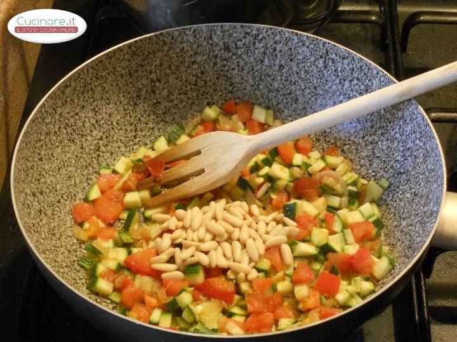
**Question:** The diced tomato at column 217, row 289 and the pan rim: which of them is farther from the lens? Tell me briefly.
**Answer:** I think the diced tomato.

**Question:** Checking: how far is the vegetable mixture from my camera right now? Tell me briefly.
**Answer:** Depth: 21.2 inches.

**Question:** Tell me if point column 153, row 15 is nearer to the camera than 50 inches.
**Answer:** yes

